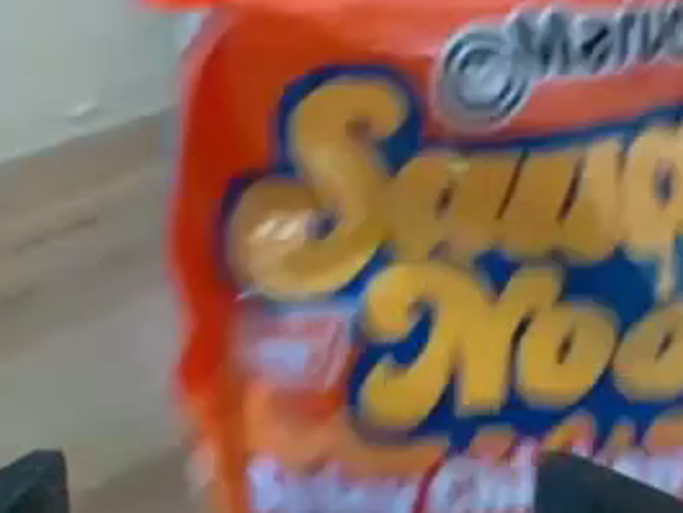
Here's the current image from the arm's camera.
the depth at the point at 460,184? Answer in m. Somewhere near 0.107 metres.
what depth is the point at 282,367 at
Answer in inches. Estimated at 4.4 inches.
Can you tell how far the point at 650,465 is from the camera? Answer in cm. About 12.8 centimetres from the camera.
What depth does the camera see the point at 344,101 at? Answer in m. Depth: 0.101 metres.
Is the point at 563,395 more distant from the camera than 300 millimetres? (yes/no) no
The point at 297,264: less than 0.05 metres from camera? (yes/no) no
